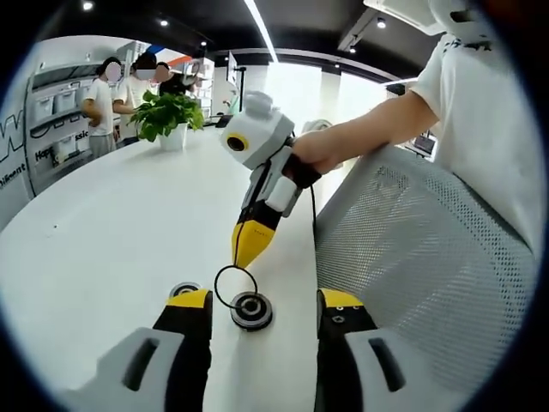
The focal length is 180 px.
[request] What is the distance between the camera and the surface at column 339, row 79?
A: 4.33 m
B: 0.93 m
C: 0.43 m
D: 2.00 m
[reply] A: 4.33 m
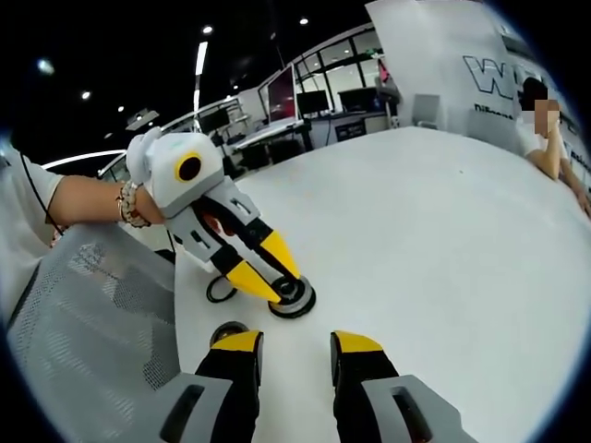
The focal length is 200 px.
[request] What is the distance between the camera and the surface at column 327, row 70?
A: 1.63 m
B: 0.94 m
C: 0.55 m
D: 2.81 m
[reply] D: 2.81 m
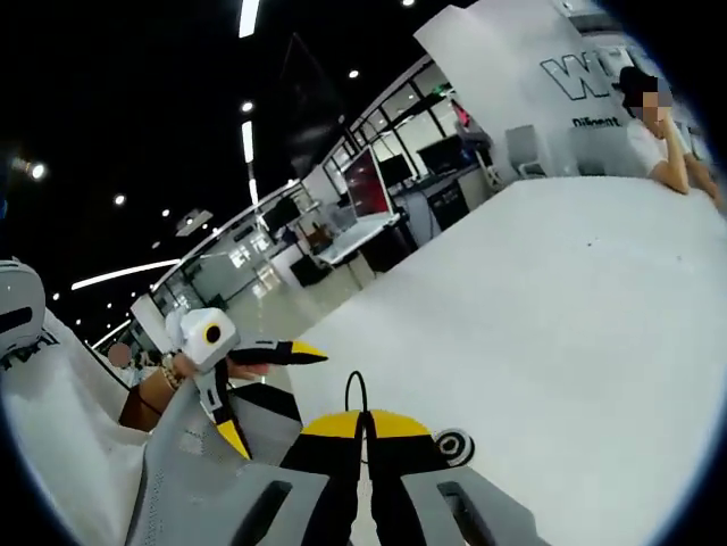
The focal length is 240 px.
[request] What is the distance between the camera and the surface at column 422, row 110?
A: 6.90 m
B: 4.35 m
C: 1.73 m
D: 2.75 m
[reply] D: 2.75 m
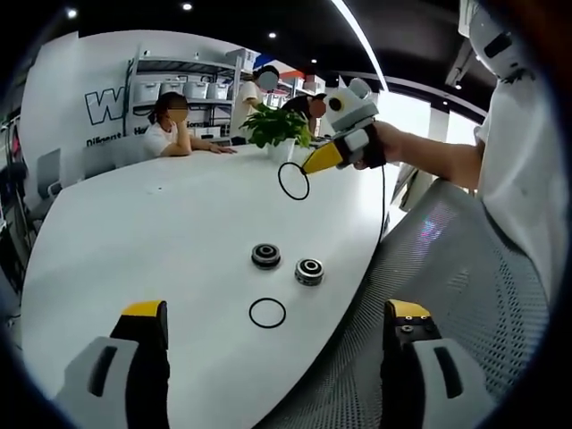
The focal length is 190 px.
[request] What is the distance between the camera and the surface at column 196, row 323?
A: 0.98 m
B: 0.55 m
C: 0.31 m
D: 0.18 m
[reply] D: 0.18 m
